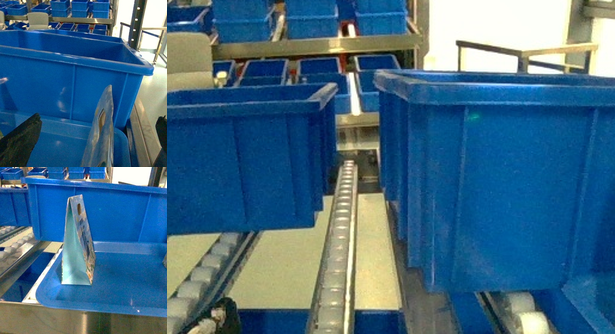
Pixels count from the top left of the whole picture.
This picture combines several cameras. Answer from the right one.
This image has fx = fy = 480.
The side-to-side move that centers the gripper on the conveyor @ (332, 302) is 0.069 m to the left.
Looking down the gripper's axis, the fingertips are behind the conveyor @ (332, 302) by 0.271 m.
